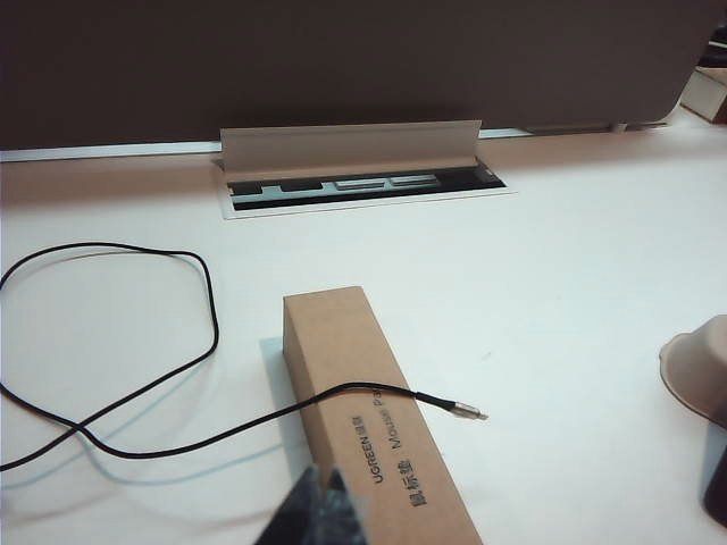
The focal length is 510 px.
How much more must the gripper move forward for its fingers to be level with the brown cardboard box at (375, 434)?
0.171m
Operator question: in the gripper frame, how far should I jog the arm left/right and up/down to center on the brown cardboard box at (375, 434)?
right: 0.009m, down: 0.167m
